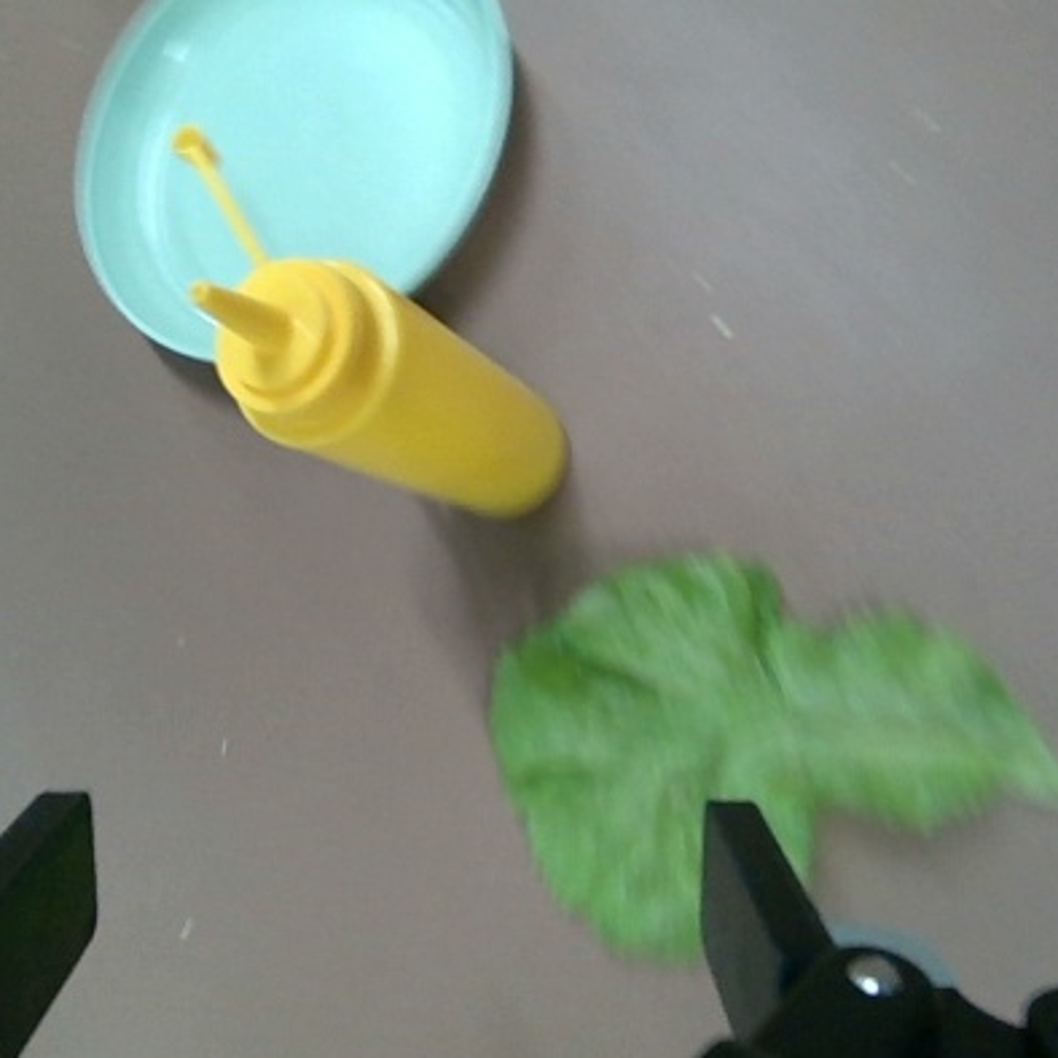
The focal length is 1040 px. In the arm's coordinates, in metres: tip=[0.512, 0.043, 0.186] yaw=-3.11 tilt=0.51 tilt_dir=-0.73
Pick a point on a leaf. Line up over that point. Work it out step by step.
Leaf: at (675, 694)
Going straight down, the gripper lands at: (657, 750)
Gap right in the image ≈ 0.008 m
Gap up in the image ≈ 0.018 m
Image right, in the arm's axes = (cos(yaw), sin(yaw)) = (cos(-3.11), sin(-3.11)) = (-1.000, -0.032)
Image up, in the arm's axes = (-sin(yaw), cos(yaw)) = (0.032, -1.000)
Move = gap right × image right + gap up × image up = 0.008 × (-1.000, -0.032) + 0.018 × (0.032, -1.000) = (-0.007, -0.018) m
New position = tip + move = (0.512, 0.043) + (-0.007, -0.018) = (0.505, 0.025) m
Distance to move = √((-0.007)² + (-0.018)²) = 0.019 m
Lined up before moving (within 0.02 m)? 0.019 < 0.02, so yes
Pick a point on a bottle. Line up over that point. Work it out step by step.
Bottle: at (342, 371)
Going straight down, the gripper lands at: (657, 750)
Gap right in the image ≈ -0.037 m
Gap up in the image ≈ 0.091 m
Image right, in the arm's axes = (cos(yaw), sin(yaw)) = (cos(-3.11), sin(-3.11)) = (-1.000, -0.032)
Image up, in the arm's axes = (-sin(yaw), cos(yaw)) = (0.032, -1.000)
Move = gap right × image right + gap up × image up = -0.037 × (-1.000, -0.032) + 0.091 × (0.032, -1.000) = (0.040, -0.090) m
New position = tip + move = (0.512, 0.043) + (0.040, -0.090) = (0.552, -0.047) m
Distance to move = √(0.040² + (-0.090)²) = 0.098 m
Lined up before moving (within 0.02 m)? 0.098 ≥ 0.02, so no
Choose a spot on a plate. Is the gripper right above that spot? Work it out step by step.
Plate: at (328, 38)
Going straight down, the gripper lands at: (657, 750)
Gap right in the image ≈ -0.125 m
Gap up in the image ≈ 0.290 m
Image right, in the arm's axes = (cos(yaw), sin(yaw)) = (cos(-3.11), sin(-3.11)) = (-1.000, -0.032)
Image up, in the arm's axes = (-sin(yaw), cos(yaw)) = (0.032, -1.000)
Move = gap right × image right + gap up × image up = -0.125 × (-1.000, -0.032) + 0.290 × (0.032, -1.000) = (0.134, -0.286) m
New position = tip + move = (0.512, 0.043) + (0.134, -0.286) = (0.646, -0.243) m
Distance to move = √(0.134² + (-0.286)²) = 0.316 m
Lined up (within 0.02 m)? 0.316 ≥ 0.02, so no
